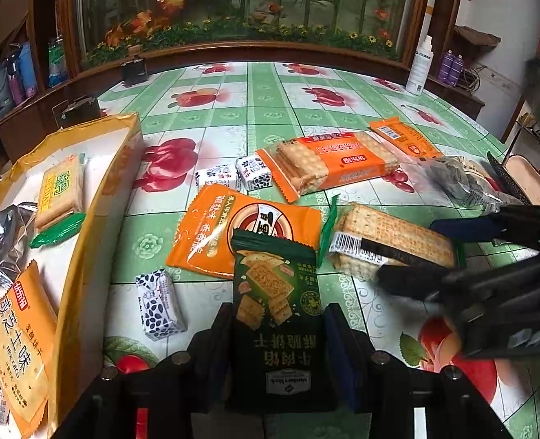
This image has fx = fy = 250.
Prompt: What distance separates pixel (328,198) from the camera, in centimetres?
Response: Estimated at 19.4 centimetres.

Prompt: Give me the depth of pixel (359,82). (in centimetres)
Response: Roughly 47.7 centimetres from the viewpoint.

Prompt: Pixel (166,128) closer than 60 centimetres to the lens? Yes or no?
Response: Yes

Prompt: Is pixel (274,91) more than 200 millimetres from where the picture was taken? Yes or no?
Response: Yes

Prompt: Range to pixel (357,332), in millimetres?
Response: Pixel (357,332) sits about 89 millimetres away.

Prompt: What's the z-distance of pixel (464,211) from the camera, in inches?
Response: 8.0 inches from the camera.

